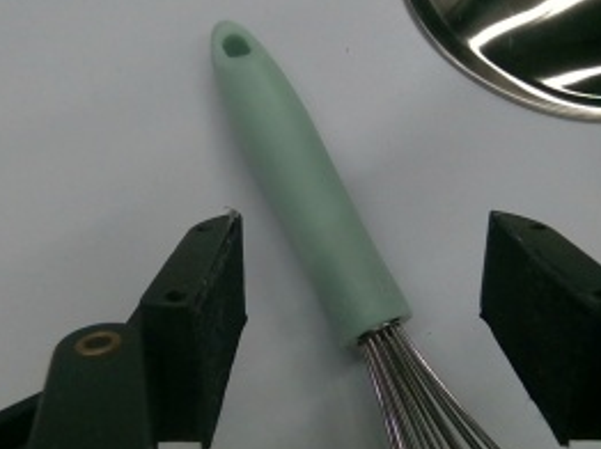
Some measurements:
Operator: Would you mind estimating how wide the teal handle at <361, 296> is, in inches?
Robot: 0.9 in
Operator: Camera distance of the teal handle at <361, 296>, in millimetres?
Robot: 136 mm
